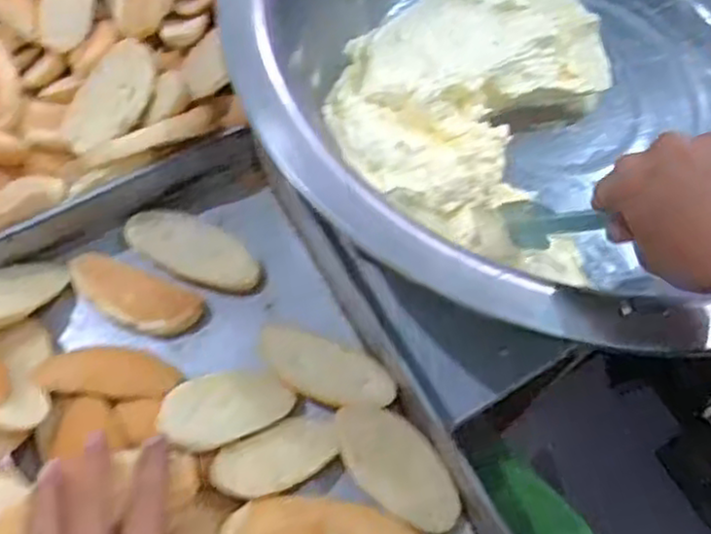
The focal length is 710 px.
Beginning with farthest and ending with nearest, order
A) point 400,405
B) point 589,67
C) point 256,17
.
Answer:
point 589,67 → point 400,405 → point 256,17

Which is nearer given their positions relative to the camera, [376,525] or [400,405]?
[376,525]

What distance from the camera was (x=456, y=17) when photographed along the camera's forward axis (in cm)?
52.8

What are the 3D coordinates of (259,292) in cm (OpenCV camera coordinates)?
(-6.7, 1.6, 51.0)

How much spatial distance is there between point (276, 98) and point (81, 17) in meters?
0.241

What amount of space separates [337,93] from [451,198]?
5.34 inches

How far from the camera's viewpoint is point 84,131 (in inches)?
19.88

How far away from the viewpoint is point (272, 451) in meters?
0.449

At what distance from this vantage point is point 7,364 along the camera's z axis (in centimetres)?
46.1

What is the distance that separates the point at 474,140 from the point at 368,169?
7.5 cm

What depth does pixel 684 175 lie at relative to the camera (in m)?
0.299

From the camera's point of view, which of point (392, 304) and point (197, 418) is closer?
point (197, 418)

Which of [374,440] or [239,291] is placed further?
[239,291]

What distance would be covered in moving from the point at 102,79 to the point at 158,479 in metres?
0.275

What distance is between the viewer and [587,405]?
3.502ft

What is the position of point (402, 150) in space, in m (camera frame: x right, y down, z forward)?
(0.032, -0.080, 0.474)

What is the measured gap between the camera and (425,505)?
0.442m

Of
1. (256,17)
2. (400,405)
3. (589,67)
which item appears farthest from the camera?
(589,67)

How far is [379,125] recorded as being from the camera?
486 mm

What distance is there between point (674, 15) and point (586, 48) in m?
0.123

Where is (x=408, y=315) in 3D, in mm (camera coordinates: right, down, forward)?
(37, 32, 498)

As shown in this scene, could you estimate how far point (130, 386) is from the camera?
46.2 centimetres

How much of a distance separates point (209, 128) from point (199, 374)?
0.545ft
